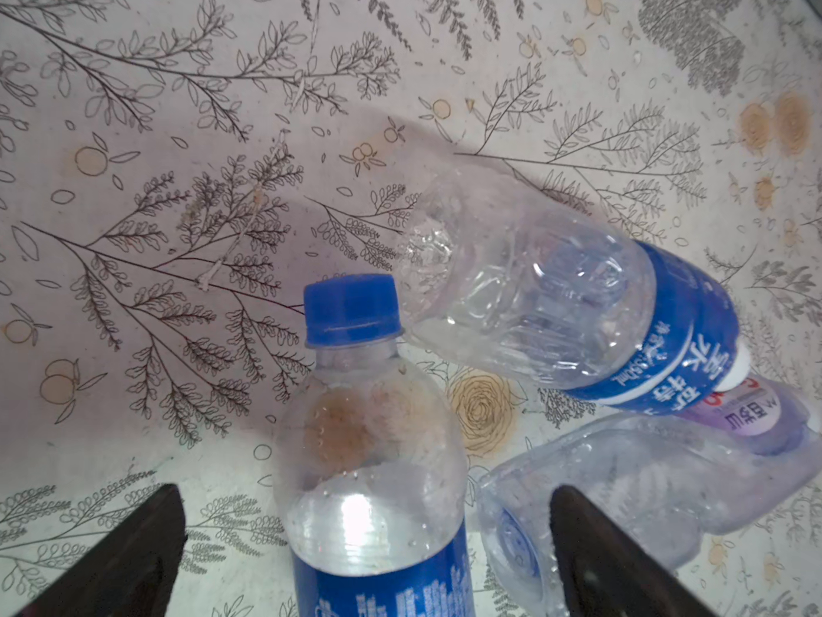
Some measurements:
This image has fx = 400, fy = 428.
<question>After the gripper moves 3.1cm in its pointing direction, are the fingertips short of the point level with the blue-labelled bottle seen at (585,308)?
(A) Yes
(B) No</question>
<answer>(A) Yes</answer>
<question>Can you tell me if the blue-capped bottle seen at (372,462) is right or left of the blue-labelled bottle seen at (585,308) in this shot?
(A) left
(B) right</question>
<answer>(A) left</answer>
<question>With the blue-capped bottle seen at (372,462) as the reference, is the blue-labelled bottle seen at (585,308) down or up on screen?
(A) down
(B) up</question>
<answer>(B) up</answer>
